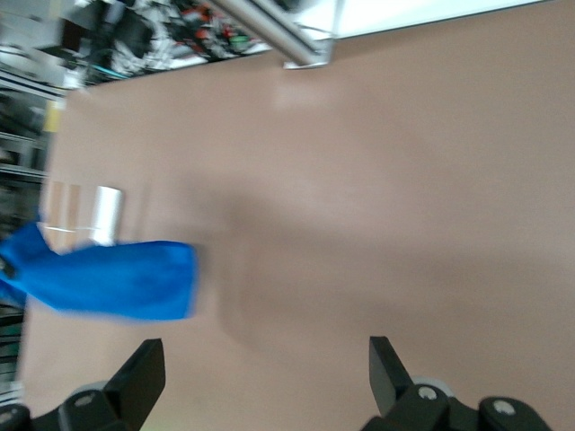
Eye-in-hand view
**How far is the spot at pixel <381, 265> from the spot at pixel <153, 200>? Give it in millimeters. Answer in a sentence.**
The direct distance between the spot at pixel <381, 265> and the spot at pixel <153, 200> works out to 588 millimeters.

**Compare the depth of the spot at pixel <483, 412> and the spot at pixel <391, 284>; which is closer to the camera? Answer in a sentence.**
Out of the spot at pixel <483, 412> and the spot at pixel <391, 284>, closest to the camera is the spot at pixel <483, 412>.

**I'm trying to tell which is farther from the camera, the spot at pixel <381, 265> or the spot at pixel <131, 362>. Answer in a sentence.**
Given the spot at pixel <381, 265> and the spot at pixel <131, 362>, the farther one from the lens is the spot at pixel <381, 265>.

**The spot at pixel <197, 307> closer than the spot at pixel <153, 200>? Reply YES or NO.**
YES

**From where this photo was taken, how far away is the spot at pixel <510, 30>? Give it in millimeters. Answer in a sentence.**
The distance from the camera to the spot at pixel <510, 30> is 394 millimeters.

